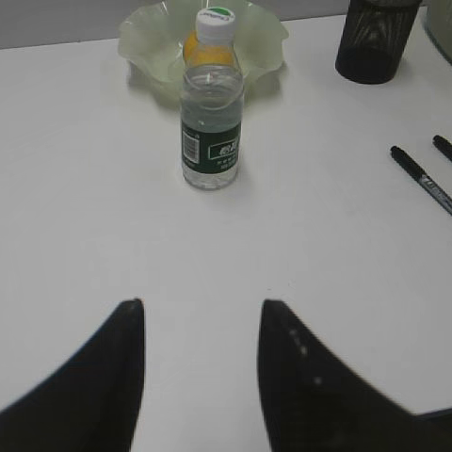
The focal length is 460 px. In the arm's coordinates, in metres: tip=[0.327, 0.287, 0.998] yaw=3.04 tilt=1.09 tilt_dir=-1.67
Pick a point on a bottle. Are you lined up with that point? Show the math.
Bottle: pixel (212, 96)
Where the gripper would land if it went straight down: below the image
Gap right in the image ~ 0.014 m
Gap up in the image ~ 0.280 m
Image right, in the arm's axes = (cos(yaw), sin(yaw)) = (cos(3.04), sin(3.04)) = (-0.995, 0.101)
Image up, in the arm's axes = (-sin(yaw), cos(yaw)) = (-0.101, -0.995)
Move = gap right * image right + gap up * image up = 0.014 * (-0.995, 0.101) + 0.280 * (-0.101, -0.995) = (-0.042, -0.277) m
Target = tip + move = (0.327, 0.287) + (-0.042, -0.277) = (0.285, 0.010) m
Distance to move = sqrt((-0.042)**2 + (-0.277)**2) = 0.280 m
Lined up (within 0.02 m)? 0.280 >= 0.02, so no
